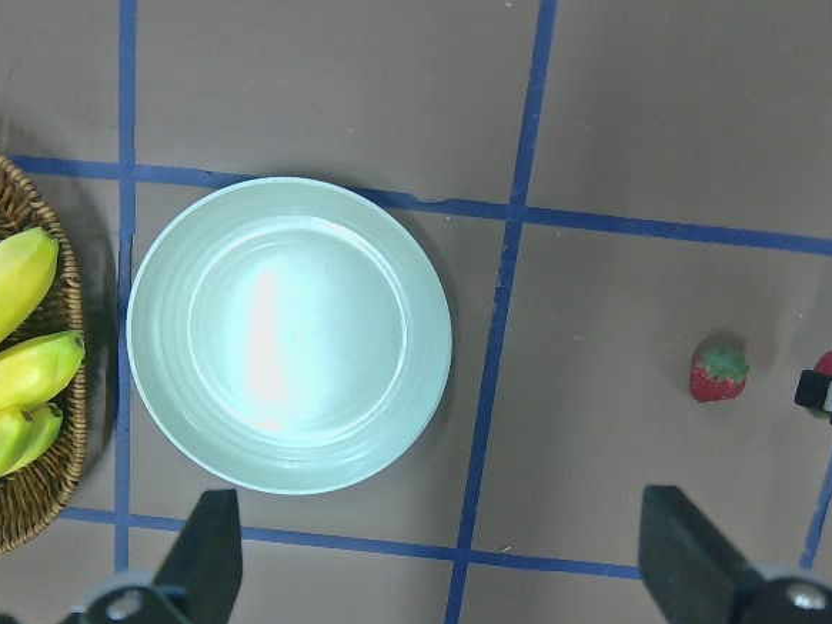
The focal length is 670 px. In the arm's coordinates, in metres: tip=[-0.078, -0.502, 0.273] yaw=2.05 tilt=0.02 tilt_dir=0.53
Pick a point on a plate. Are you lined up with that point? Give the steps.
Plate: pixel (288, 331)
Where the gripper would land: (418, 311)
Gap right in the image: about -0.081 m
Gap up in the image: about -0.013 m
Image right, in the arm's axes = (cos(yaw), sin(yaw)) = (cos(2.05), sin(2.05)) = (-0.461, 0.887)
Image up, in the arm's axes = (-sin(yaw), cos(yaw)) = (-0.887, -0.461)
Move = gap right * image right + gap up * image up = -0.081 * (-0.461, 0.887) + (-0.013) * (-0.887, -0.461) = (0.049, -0.066) m
Target = tip + move = (-0.078, -0.502) + (0.049, -0.066) = (-0.029, -0.568) m
Length of the move = sqrt(0.049^2 + (-0.066)^2) = 0.082 m
Lined up (within 0.02 m)? 0.082 >= 0.02, so no
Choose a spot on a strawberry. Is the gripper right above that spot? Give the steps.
Strawberry: pixel (719, 367)
Where the gripper would land: (418, 311)
Gap right in the image: about 0.182 m
Gap up in the image: about -0.036 m
Image right, in the arm's axes = (cos(yaw), sin(yaw)) = (cos(2.05), sin(2.05)) = (-0.461, 0.887)
Image up, in the arm's axes = (-sin(yaw), cos(yaw)) = (-0.887, -0.461)
Move = gap right * image right + gap up * image up = 0.182 * (-0.461, 0.887) + (-0.036) * (-0.887, -0.461) = (-0.052, 0.178) m
Target = tip + move = (-0.078, -0.502) + (-0.052, 0.178) = (-0.130, -0.324) m
Length of the move = sqrt((-0.052)^2 + 0.178^2) = 0.185 m
Lined up (within 0.02 m)? 0.185 >= 0.02, so no
